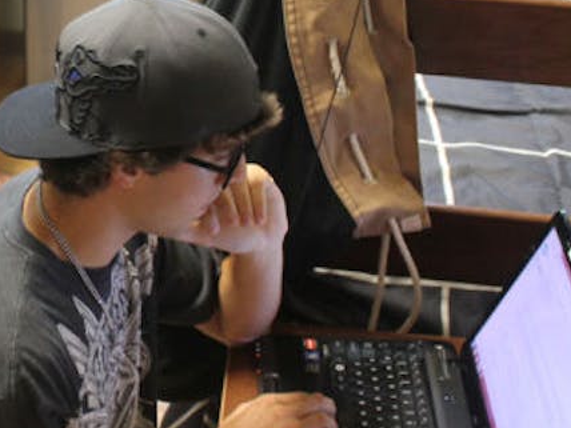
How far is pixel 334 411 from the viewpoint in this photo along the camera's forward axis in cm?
157

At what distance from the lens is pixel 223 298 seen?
1690mm

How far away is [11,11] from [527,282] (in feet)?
9.41

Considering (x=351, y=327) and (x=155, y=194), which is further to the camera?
(x=351, y=327)

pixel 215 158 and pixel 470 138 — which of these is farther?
pixel 470 138

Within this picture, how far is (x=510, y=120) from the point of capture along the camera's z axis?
2509mm

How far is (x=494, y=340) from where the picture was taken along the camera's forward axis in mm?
1611

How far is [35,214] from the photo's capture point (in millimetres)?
1397

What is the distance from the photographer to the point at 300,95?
171 cm

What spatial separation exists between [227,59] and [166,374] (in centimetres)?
69

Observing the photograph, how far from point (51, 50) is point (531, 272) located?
2.37 metres

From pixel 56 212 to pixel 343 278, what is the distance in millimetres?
664

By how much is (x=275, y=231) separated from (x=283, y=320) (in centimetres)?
21

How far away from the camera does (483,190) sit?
223 cm

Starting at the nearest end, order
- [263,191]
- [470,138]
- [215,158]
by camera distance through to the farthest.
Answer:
[215,158] < [263,191] < [470,138]

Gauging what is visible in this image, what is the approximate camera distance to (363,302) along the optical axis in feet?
6.27

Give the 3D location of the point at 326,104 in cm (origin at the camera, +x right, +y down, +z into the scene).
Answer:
(5, -14, 169)

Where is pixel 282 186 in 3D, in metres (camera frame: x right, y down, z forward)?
(0.00, -0.04, 1.81)

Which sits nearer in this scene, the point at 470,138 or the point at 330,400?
the point at 330,400

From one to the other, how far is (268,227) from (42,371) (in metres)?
0.45

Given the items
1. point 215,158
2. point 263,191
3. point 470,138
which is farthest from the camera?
point 470,138

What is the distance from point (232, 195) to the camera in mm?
1605

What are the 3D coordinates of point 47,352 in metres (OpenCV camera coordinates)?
(-0.24, 0.14, 1.30)
